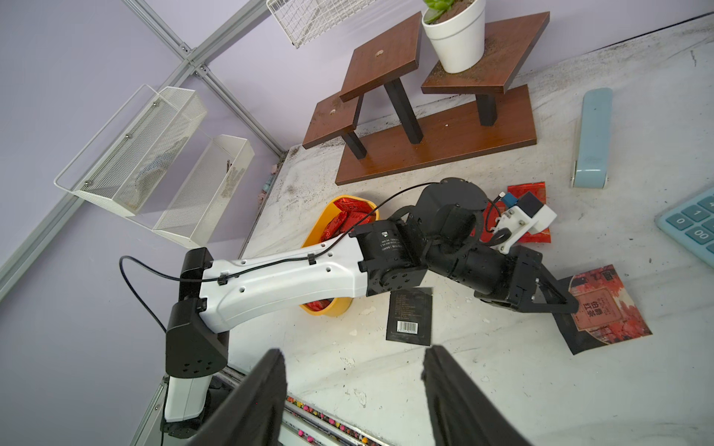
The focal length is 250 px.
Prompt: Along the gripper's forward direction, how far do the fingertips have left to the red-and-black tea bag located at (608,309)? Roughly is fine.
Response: 17 cm.

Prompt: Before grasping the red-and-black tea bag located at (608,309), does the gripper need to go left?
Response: No.

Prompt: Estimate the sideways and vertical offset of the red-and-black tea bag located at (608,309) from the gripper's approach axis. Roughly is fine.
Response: Right by 31 cm, down by 14 cm.

